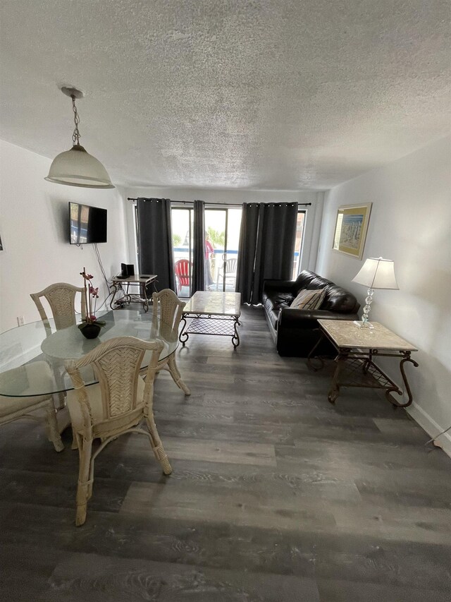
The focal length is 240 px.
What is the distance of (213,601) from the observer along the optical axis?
3.50 ft

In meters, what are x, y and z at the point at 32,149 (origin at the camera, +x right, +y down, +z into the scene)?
(-2.23, -1.75, 2.78)

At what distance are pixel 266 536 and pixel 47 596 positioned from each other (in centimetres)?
103

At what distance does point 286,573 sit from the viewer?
45.8 inches

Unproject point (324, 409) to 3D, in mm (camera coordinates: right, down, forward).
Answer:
(923, 1011, 2238)

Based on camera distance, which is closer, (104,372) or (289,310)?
(104,372)

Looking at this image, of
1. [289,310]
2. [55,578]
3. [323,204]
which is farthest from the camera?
[323,204]

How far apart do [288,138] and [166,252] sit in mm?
3723

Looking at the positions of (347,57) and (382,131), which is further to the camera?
(382,131)

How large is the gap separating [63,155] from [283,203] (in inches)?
167

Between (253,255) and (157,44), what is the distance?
428 cm

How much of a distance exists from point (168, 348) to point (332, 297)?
233cm

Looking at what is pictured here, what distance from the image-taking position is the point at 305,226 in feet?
17.1

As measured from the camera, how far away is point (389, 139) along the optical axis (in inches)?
82.9

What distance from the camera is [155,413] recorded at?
2.13 metres

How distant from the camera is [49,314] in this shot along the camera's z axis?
336 cm

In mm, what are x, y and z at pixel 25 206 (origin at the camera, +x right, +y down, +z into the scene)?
(-2337, -1101, 2801)

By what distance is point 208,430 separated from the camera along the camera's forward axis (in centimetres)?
196

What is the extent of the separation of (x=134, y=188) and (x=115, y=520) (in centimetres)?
545

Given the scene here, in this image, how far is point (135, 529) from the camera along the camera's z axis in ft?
4.29

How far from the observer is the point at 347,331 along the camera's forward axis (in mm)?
2398

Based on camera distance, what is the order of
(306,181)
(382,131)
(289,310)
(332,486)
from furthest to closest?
(306,181) > (289,310) > (382,131) > (332,486)

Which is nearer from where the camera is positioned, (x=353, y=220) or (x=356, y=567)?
(x=356, y=567)
